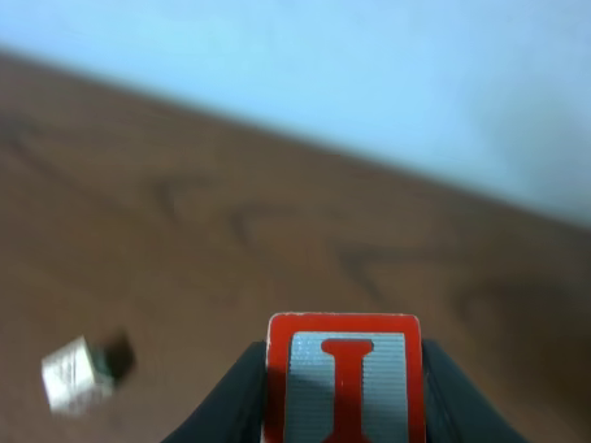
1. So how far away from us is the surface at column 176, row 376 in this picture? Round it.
Roughly 32 cm.
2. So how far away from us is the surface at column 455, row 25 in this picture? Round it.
Roughly 29 cm.
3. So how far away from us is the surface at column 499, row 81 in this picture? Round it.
Roughly 30 cm.
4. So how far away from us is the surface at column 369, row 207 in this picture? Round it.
Roughly 37 cm.
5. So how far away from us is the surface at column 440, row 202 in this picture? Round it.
Roughly 36 cm.
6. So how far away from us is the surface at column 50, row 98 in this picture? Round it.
Roughly 49 cm.
